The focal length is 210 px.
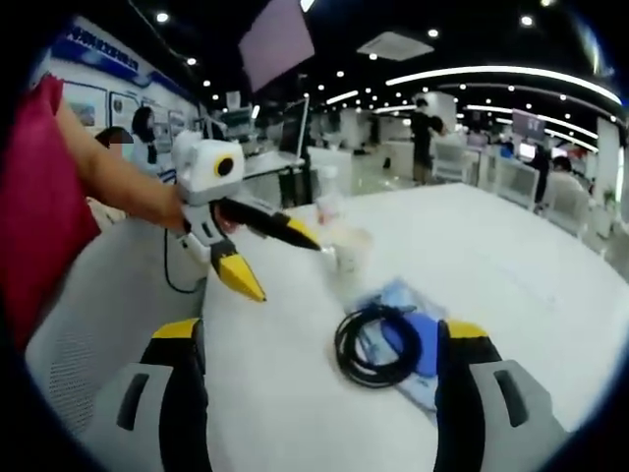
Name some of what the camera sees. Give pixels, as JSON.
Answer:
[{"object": "blue-and-clear packet", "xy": [427, 337]}, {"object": "black coiled cable", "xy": [378, 344]}]

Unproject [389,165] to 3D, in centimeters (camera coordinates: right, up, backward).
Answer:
(157.2, 148.0, -427.7)

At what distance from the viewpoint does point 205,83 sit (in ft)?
10.090

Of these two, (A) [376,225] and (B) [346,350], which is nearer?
(B) [346,350]

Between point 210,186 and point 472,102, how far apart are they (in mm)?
5749

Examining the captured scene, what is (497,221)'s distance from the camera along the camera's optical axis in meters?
0.515

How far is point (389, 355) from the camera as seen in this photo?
0.215 meters

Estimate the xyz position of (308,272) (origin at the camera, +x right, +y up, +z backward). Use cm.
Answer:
(-2.0, -7.6, -38.9)

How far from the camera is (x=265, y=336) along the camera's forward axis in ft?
0.851

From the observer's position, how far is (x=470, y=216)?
561 mm

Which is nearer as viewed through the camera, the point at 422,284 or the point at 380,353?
the point at 380,353

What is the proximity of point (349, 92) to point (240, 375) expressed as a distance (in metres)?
5.616

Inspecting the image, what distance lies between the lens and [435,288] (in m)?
0.313

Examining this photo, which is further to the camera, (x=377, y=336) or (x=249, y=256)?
(x=249, y=256)

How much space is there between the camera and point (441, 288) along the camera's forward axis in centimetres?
31.0

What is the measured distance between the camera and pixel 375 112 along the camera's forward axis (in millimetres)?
4404

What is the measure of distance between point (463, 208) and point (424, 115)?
3.112m

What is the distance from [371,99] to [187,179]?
17.782 feet
